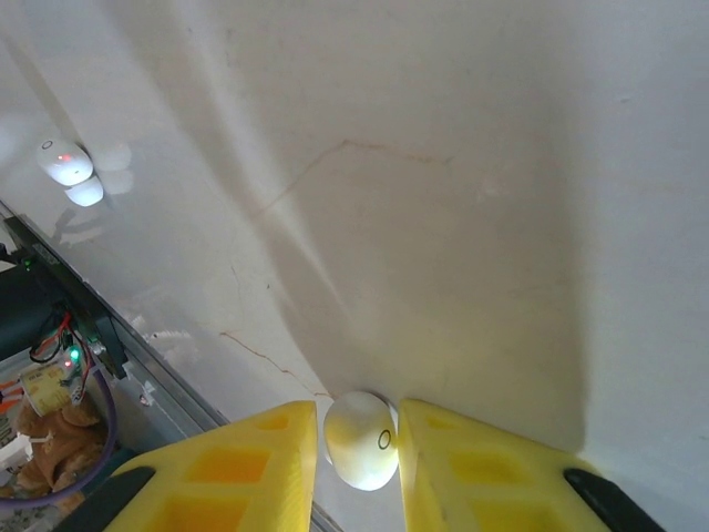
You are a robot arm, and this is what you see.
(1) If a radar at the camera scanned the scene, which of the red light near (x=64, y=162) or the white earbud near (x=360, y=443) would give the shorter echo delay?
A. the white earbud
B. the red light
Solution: A
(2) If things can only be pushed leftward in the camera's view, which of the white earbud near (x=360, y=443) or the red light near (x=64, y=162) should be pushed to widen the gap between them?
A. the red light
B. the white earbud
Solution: A
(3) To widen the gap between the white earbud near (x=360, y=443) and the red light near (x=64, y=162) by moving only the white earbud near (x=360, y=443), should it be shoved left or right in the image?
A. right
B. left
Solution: A
